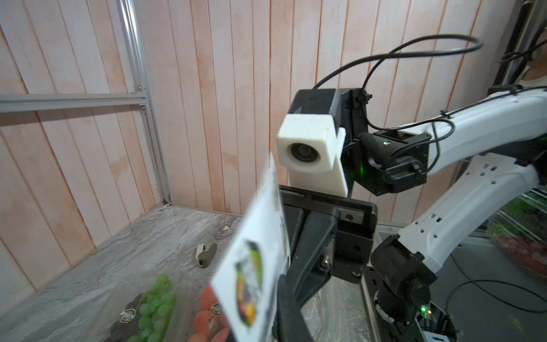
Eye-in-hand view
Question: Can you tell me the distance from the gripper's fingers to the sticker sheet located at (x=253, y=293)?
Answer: 29 mm

